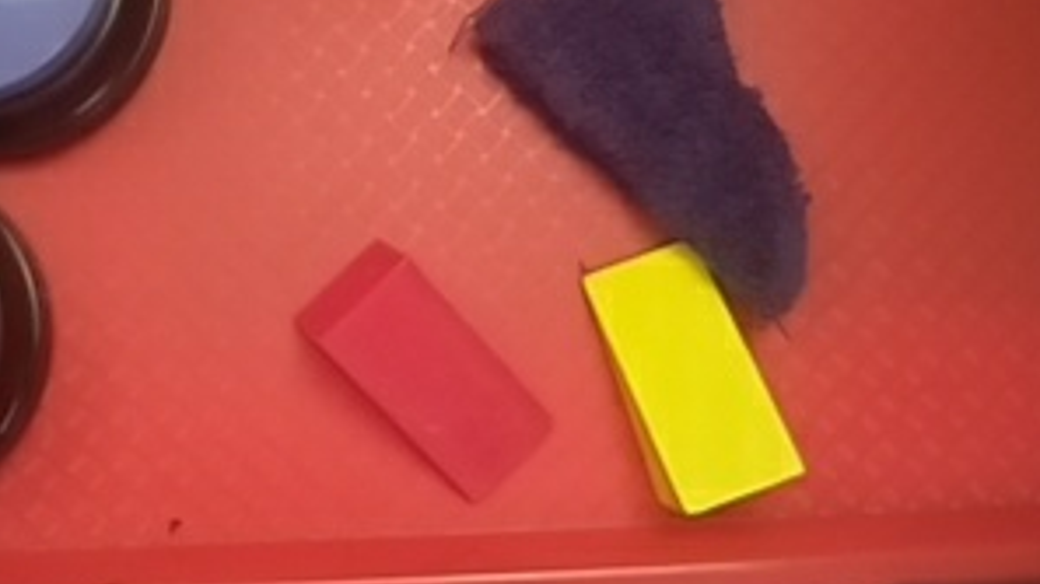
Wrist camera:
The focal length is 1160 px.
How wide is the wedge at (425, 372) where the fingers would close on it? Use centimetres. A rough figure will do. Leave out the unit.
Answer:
3
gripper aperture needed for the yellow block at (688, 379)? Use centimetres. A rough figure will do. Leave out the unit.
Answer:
3
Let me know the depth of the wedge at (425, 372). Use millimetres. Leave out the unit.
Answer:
278
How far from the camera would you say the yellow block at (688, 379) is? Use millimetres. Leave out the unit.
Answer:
280
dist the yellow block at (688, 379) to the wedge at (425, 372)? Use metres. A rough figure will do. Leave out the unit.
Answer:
0.06
